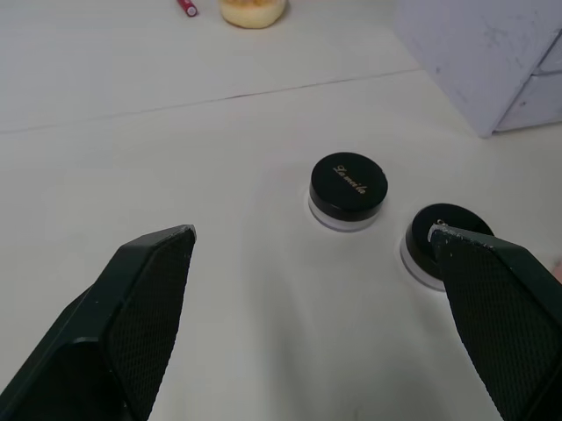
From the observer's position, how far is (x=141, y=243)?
78 mm

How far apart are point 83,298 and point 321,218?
0.180m

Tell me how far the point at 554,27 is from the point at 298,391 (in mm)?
276

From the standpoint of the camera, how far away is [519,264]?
70mm

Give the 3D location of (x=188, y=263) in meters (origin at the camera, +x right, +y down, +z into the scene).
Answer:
(-0.026, 0.016, 0.097)

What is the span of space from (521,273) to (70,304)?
0.087 metres

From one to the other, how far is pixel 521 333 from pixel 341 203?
0.154 meters

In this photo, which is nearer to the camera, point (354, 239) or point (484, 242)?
point (484, 242)

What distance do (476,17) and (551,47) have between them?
0.070 metres

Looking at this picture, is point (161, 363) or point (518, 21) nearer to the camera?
point (161, 363)

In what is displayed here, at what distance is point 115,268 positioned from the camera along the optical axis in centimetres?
6.8

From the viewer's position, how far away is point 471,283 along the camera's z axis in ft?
0.269

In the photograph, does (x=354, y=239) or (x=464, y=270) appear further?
(x=354, y=239)

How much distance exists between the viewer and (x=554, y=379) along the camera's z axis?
57 mm

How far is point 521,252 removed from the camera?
0.073m

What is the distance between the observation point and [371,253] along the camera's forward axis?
8.85 inches

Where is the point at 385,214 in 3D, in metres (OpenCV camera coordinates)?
(0.075, 0.006, 0.242)

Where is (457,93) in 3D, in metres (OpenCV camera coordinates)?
(0.164, -0.103, 0.311)

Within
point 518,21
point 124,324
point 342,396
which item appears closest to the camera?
point 124,324

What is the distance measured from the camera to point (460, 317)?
0.087 m

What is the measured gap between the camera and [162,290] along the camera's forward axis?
7.6 centimetres

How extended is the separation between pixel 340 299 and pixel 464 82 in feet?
0.755

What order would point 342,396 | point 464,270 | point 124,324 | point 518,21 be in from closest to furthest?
point 124,324 → point 464,270 → point 342,396 → point 518,21
